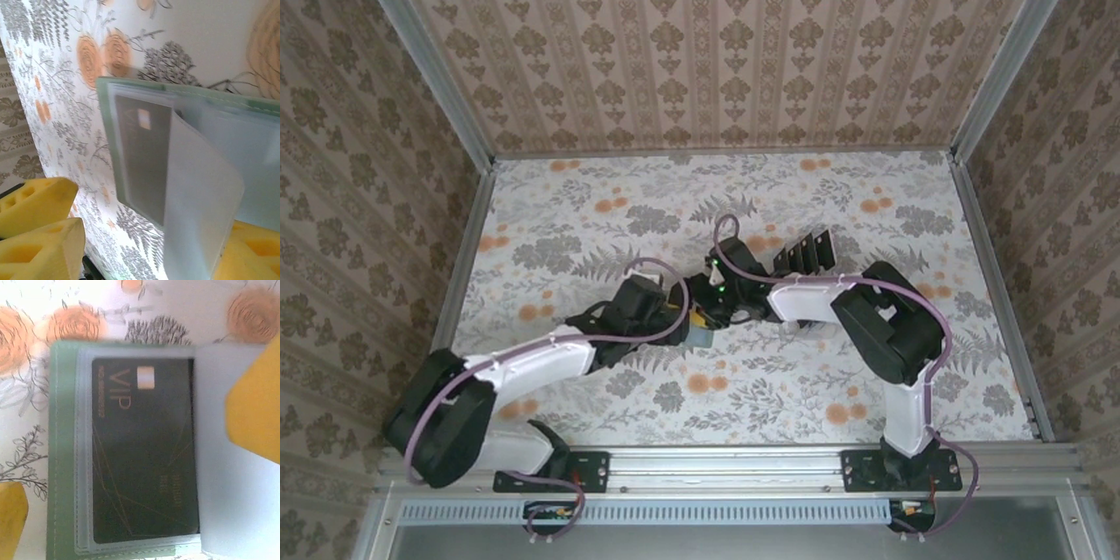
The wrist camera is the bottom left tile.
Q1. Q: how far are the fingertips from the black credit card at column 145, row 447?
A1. It measures 4.3 cm.

